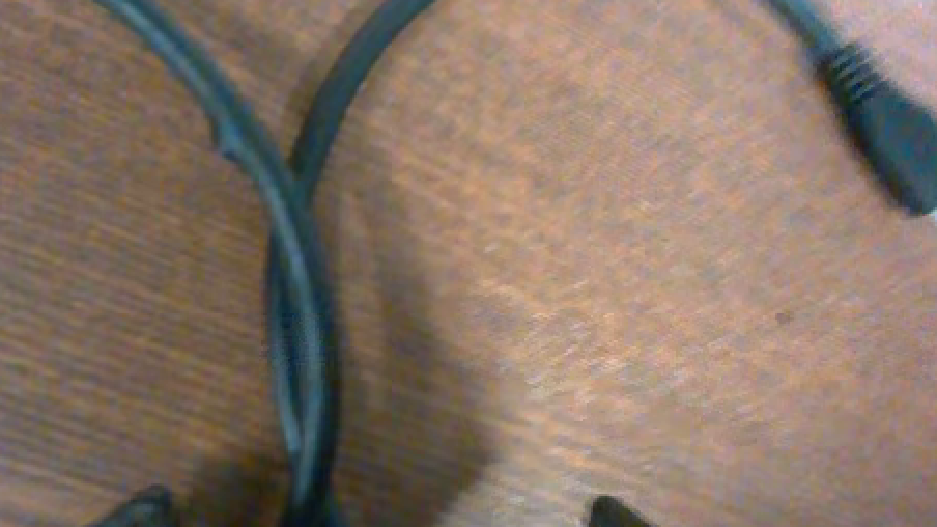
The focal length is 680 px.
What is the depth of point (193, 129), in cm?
11.3
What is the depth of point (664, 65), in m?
0.142
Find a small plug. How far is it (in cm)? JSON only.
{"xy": [919, 162], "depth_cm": 14.5}
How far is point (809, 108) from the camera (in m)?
0.152
